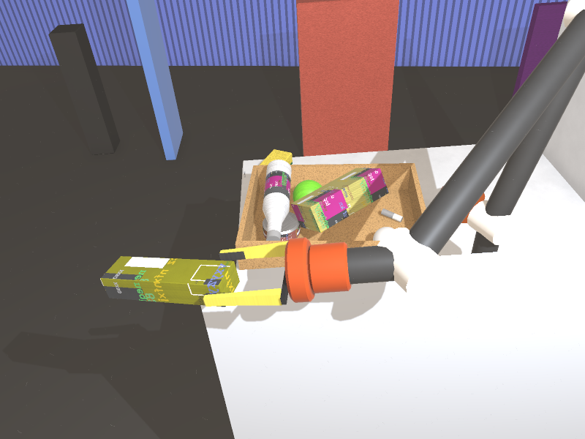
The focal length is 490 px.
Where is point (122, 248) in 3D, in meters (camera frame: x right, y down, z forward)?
(-0.810, 0.138, 2.317)

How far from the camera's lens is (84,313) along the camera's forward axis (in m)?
2.007

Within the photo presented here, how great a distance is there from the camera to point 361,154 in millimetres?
1381

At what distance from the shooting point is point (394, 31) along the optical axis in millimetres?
2394

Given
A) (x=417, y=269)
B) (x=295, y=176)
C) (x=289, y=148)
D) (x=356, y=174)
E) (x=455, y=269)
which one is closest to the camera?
(x=417, y=269)

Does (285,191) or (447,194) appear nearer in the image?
(447,194)

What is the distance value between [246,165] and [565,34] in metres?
0.873

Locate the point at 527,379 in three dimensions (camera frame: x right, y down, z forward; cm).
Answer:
(40.7, 27.7, 84.2)

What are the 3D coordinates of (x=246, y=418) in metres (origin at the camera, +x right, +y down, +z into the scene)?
(-0.084, 0.359, 0.879)

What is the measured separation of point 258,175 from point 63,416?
1.121 meters

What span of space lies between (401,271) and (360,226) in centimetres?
59.2

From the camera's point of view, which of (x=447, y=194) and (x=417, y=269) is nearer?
(x=417, y=269)

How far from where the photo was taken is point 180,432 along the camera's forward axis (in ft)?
5.194

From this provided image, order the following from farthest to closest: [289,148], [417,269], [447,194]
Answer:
[289,148], [447,194], [417,269]

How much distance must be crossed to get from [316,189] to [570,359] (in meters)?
0.604

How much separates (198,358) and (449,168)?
1125 mm

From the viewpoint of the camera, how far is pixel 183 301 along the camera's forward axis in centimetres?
59.5

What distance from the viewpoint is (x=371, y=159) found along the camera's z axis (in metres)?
1.360

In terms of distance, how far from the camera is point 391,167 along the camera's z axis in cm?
119.3

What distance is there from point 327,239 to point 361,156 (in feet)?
1.228

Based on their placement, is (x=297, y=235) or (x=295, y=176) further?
(x=295, y=176)

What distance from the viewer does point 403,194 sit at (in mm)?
1218

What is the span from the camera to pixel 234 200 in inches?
101.36
